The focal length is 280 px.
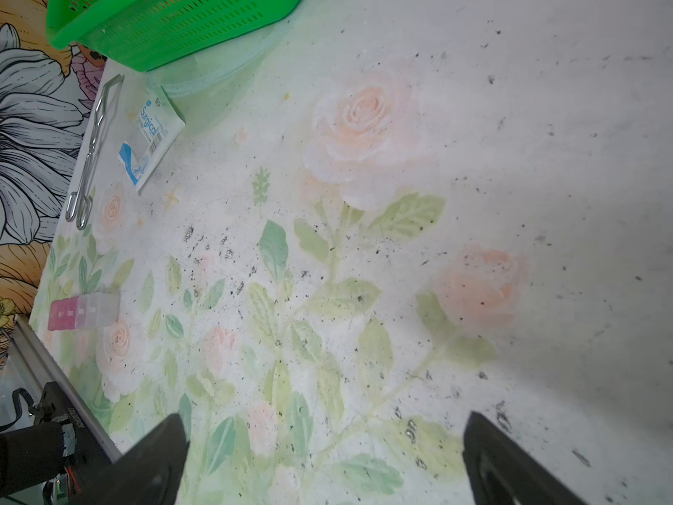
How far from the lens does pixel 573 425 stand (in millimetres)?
142

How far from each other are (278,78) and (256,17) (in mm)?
61

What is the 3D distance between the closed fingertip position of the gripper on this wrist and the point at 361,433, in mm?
114

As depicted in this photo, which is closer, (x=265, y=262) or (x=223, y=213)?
(x=265, y=262)

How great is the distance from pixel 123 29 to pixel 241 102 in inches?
6.11

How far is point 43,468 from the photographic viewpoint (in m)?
0.280

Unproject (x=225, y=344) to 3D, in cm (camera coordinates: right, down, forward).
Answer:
(-10.4, 8.0, 25.4)

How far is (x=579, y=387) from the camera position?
0.472 ft

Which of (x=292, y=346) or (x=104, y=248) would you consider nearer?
(x=292, y=346)

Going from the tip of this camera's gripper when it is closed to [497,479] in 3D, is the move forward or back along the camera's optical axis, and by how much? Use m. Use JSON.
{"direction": "back", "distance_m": 0.018}

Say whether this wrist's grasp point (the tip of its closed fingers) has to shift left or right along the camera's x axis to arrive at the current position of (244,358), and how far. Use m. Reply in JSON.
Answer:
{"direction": "left", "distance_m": 0.076}

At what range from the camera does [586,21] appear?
174 mm

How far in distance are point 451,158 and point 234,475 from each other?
0.933 ft

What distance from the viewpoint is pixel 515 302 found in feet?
0.533

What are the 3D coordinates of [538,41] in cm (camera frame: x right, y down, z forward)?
(12.2, -11.9, 18.4)

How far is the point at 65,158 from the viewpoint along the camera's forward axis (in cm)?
50.7

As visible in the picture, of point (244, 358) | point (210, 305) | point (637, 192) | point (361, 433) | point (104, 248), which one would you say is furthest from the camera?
point (104, 248)

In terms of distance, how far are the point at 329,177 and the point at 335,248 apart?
0.057 m

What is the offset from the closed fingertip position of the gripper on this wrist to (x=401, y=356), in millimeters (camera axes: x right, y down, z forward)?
(47, 9, 92)

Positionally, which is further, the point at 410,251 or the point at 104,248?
the point at 104,248

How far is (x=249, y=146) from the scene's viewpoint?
285 millimetres

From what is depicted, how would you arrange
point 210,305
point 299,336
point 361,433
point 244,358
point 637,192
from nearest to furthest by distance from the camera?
point 637,192 → point 361,433 → point 299,336 → point 244,358 → point 210,305

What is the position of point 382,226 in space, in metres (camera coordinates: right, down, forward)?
(0.033, -0.016, 0.206)

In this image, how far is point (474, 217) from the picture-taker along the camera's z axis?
0.180 meters

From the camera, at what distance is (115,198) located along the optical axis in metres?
0.394

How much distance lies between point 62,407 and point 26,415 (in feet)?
0.431

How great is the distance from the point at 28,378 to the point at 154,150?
0.429m
